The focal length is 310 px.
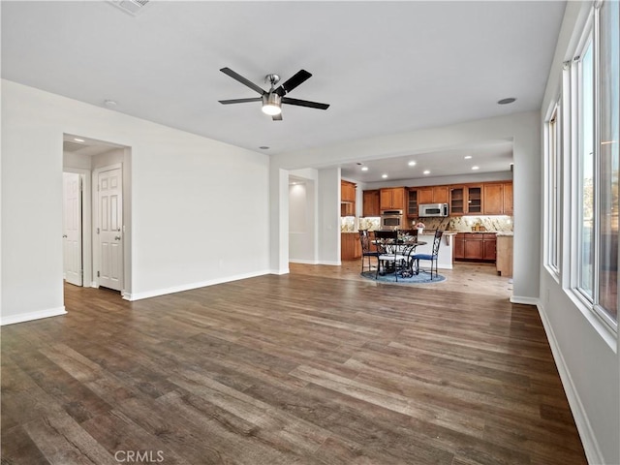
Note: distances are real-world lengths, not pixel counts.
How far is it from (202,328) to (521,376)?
295cm

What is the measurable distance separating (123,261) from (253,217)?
268cm

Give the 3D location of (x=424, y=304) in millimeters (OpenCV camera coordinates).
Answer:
(1615, 1015, 4312)

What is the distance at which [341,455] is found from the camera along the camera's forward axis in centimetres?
149

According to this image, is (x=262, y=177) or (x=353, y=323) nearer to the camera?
(x=353, y=323)

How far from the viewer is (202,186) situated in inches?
222

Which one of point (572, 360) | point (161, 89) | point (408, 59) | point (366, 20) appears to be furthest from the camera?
point (161, 89)

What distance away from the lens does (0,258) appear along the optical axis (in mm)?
3465

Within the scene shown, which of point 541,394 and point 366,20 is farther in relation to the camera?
point 366,20

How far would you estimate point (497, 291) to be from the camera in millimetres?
5207

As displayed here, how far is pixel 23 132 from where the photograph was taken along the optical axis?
3.59 metres

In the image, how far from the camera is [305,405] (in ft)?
6.29

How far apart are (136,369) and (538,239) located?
508 centimetres

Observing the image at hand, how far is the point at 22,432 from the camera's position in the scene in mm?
1676

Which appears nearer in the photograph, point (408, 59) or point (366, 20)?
point (366, 20)

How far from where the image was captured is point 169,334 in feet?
10.4

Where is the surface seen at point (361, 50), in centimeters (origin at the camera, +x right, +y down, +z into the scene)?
(49, -171, 289)

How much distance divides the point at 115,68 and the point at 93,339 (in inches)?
110

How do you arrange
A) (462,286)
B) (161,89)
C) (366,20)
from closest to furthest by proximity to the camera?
1. (366,20)
2. (161,89)
3. (462,286)

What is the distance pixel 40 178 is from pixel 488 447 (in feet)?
16.6

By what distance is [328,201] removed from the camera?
351 inches

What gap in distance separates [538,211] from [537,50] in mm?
2297

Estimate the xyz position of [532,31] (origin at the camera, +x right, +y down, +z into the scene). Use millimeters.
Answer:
(1884, -1703, 2598)
